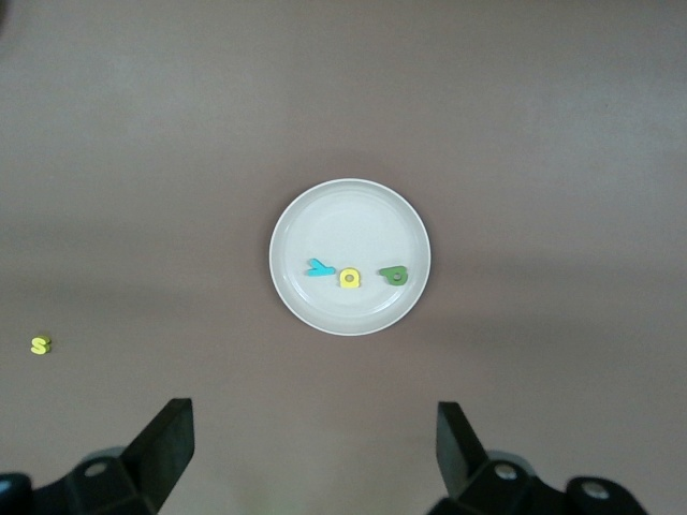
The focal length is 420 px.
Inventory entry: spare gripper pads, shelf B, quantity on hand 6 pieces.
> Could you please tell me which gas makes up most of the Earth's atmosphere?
Nitrogen makes up most of the Earth's atmosphere.
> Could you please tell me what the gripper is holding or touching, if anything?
Nothing at all
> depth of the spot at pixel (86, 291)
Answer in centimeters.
55.3
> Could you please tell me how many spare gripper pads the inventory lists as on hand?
6 pieces
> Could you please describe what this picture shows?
A white round plate holding a blue, a yellow and a green letter sits on a plain greyish-brown surface, with another yellowish letter off to the left and two dark gripper fingers at the bottom.
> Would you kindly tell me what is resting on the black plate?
The plate is actually white, and it has three small colourful letters on it.
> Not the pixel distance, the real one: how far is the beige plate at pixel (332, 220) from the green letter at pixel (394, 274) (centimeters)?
10.4
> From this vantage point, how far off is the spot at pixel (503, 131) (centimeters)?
49.5
